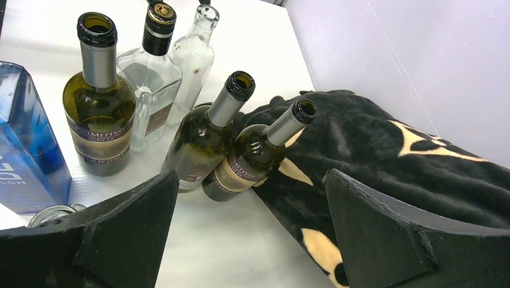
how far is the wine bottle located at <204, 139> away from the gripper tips 178 millimetres.
